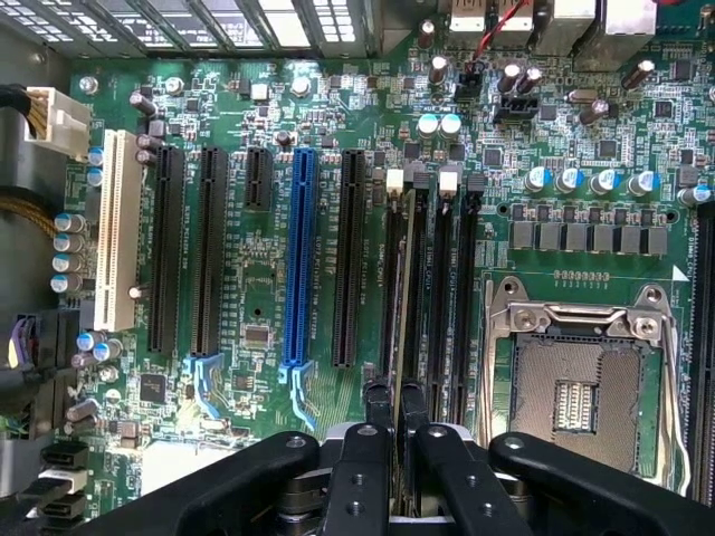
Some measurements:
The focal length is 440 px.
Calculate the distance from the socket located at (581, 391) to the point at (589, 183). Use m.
~0.09 m
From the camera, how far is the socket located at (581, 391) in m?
~0.18 m
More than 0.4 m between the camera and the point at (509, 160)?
no
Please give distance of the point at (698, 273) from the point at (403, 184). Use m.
~0.12 m
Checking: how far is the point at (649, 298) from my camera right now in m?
~0.18 m
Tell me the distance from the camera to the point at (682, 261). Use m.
~0.18 m
